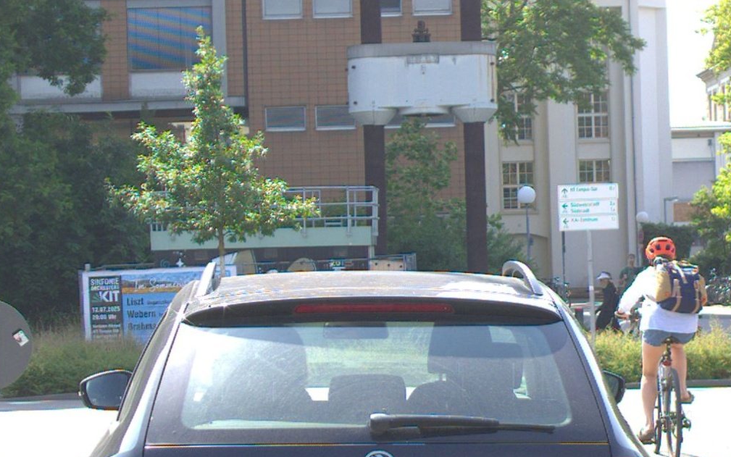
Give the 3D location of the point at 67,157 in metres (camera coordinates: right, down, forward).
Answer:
(-6.64, -1.56, 55.42)

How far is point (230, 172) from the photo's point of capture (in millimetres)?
42603

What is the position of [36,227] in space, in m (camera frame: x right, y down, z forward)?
(-7.20, -0.03, 54.54)

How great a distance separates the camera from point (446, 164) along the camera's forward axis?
69107 mm

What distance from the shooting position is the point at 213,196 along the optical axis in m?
43.4

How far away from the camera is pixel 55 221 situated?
61.7 meters

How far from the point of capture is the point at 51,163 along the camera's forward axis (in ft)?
181

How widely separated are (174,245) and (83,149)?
10.7m

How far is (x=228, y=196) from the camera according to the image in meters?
42.4

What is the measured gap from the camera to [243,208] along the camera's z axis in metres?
42.2

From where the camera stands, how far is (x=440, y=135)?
69459mm

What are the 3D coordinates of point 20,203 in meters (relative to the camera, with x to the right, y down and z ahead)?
(-7.55, -0.55, 54.51)

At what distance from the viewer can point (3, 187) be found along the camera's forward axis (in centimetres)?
5463
